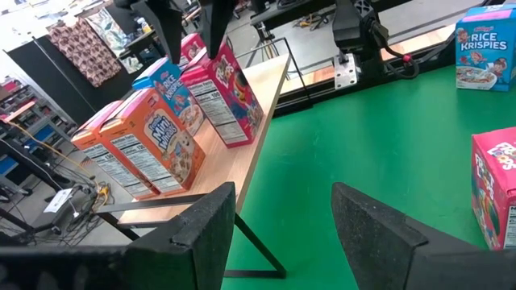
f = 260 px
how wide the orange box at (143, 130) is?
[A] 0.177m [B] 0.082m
[B]

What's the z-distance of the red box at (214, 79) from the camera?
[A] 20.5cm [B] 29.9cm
[B]

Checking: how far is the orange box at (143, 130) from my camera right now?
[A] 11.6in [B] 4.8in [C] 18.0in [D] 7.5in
[A]

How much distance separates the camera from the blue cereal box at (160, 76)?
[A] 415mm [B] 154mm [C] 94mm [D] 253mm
[A]

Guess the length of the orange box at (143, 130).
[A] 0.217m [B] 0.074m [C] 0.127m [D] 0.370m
[C]

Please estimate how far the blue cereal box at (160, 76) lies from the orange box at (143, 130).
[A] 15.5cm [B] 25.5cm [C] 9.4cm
[A]

